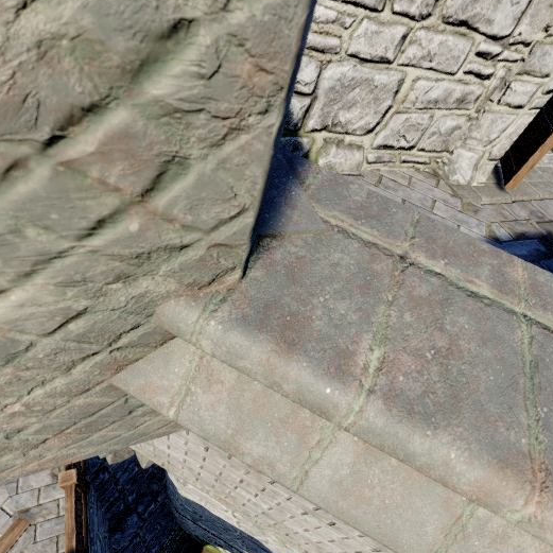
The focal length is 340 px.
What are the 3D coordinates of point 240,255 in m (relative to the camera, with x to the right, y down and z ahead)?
(-0.09, -0.05, 0.86)

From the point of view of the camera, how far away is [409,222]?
139 cm

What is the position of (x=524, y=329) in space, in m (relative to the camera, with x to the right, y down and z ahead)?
(0.82, 0.18, 1.14)

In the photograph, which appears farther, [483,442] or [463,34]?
[463,34]

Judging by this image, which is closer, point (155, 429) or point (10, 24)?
point (10, 24)

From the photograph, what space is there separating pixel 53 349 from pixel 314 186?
106 cm

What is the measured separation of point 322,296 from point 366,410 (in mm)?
338

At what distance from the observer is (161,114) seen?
20.9 inches

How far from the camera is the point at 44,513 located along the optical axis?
5.71 m

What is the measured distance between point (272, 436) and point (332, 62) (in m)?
2.78

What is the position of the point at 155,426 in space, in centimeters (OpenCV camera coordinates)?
(-60, 74, 163)

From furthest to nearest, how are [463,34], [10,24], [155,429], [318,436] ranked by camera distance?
[463,34], [155,429], [318,436], [10,24]

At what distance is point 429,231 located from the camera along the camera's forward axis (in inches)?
54.2

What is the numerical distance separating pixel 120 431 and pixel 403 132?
11.7 ft

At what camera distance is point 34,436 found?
4.10ft

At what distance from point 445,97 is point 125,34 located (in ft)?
12.2

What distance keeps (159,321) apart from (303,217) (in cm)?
61

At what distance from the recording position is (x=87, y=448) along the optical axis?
1.54 metres

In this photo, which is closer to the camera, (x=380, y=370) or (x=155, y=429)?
(x=380, y=370)

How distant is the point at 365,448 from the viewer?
38.7 inches

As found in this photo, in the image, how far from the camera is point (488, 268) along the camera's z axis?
51.8 inches

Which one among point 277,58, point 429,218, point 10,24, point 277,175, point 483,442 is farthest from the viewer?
point 429,218

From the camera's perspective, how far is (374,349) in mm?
939
